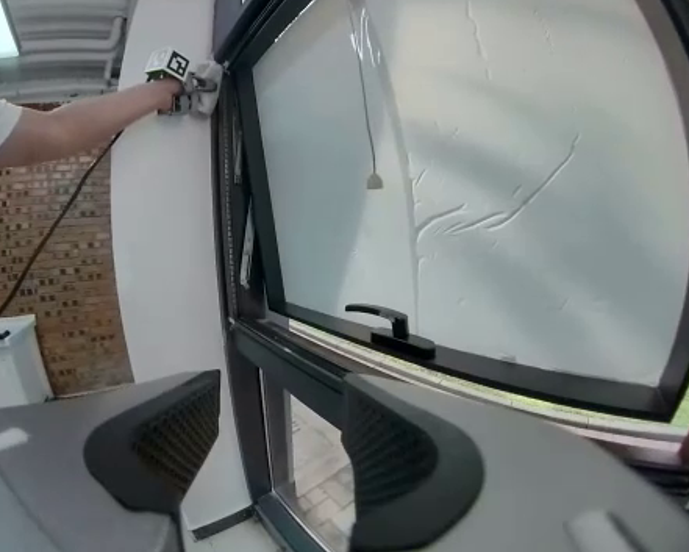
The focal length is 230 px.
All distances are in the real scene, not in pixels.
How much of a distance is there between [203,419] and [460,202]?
1.081 feet

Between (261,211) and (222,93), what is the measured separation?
32.3 cm

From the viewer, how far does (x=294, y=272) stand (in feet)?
1.763

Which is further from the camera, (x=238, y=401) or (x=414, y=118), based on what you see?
(x=238, y=401)

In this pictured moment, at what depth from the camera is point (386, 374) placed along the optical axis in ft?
1.111

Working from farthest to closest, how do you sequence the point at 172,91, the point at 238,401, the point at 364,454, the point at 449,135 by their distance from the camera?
the point at 238,401 → the point at 172,91 → the point at 449,135 → the point at 364,454

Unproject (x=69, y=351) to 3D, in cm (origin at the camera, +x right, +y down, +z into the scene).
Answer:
(-178.1, 56.0, 88.9)

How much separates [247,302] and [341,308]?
0.773 feet

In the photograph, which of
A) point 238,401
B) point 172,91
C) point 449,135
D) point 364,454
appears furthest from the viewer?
point 238,401

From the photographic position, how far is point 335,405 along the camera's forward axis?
0.324 meters

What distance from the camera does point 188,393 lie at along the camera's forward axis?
64 millimetres

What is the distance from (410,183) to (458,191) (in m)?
0.068

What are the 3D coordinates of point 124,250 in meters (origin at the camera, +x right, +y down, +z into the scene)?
(-0.466, -0.050, 0.368)

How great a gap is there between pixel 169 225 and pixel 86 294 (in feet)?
4.617

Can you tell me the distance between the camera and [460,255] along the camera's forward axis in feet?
1.008

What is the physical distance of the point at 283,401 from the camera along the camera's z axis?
2.129 feet

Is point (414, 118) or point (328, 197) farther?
point (328, 197)

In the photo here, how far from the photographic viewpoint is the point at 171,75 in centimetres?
33.7

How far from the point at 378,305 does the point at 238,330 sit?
0.326m

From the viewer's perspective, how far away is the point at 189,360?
489mm

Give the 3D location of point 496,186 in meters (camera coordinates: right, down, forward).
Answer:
(0.181, -0.099, 0.258)

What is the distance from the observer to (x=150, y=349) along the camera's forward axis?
424 millimetres
